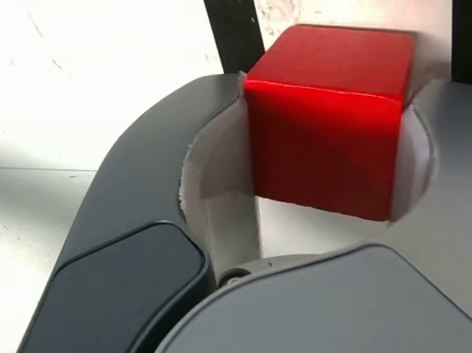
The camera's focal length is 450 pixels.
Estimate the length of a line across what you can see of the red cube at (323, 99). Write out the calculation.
Actual span ≈ 5.5 cm
Opposite edges: (309, 204), (334, 28)
Span in the image = √((334 - 309)² + (204 - 28)²) = 178 px
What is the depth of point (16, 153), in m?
0.238
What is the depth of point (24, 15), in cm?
18.2
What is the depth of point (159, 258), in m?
0.068
